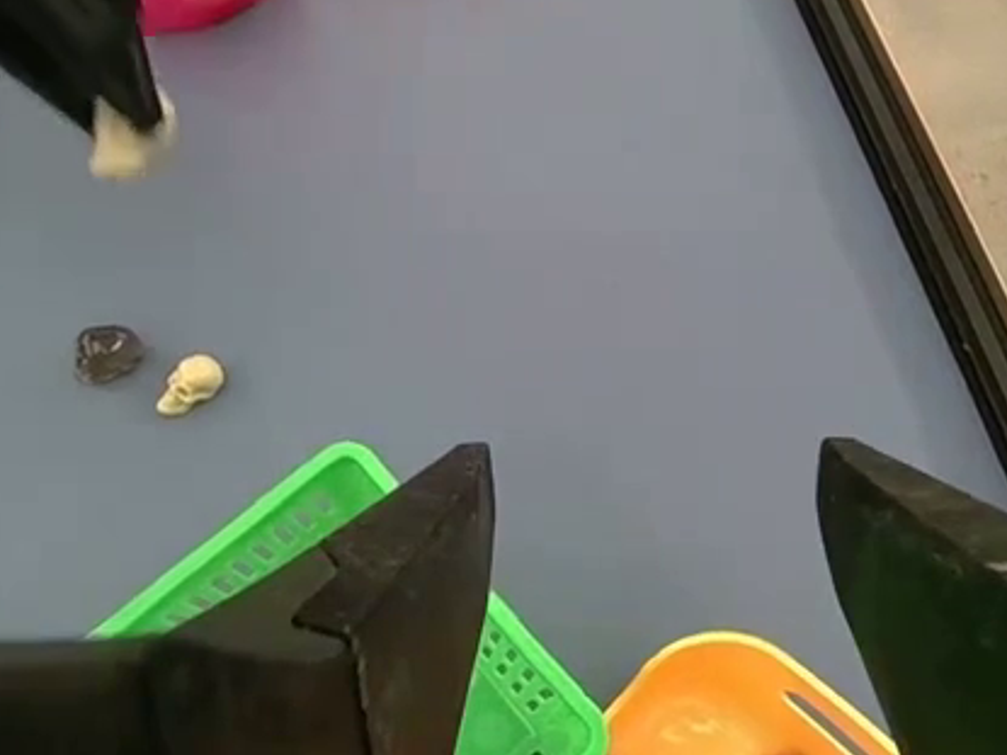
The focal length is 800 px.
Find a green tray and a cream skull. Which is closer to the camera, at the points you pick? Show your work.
Green tray: at (530, 734), depth ~ 24.7 cm
Cream skull: at (197, 379), depth ~ 27.9 cm
Compare the depths: 24.7 < 27.9
Answer: green tray
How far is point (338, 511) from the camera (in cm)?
24.2
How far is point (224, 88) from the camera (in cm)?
34.7
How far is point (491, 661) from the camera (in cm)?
23.7
